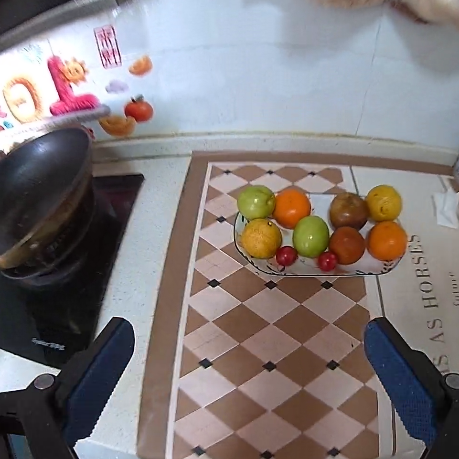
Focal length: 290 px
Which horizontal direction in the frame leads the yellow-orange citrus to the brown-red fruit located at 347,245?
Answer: Right.
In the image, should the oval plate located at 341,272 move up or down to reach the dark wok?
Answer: Up.
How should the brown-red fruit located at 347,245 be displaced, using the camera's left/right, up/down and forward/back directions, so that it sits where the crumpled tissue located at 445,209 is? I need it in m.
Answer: 0.244 metres to the right; 0.063 metres up; 0.081 metres forward.
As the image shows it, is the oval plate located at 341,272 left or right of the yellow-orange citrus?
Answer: Right.
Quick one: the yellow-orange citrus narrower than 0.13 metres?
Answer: Yes.
